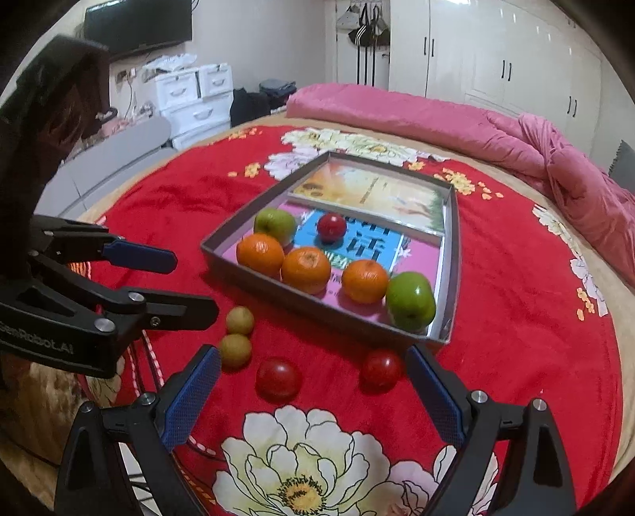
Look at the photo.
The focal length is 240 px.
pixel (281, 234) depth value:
22.5 cm
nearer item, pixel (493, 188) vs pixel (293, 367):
pixel (293, 367)
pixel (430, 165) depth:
41.2 cm
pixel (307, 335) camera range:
18.7 cm
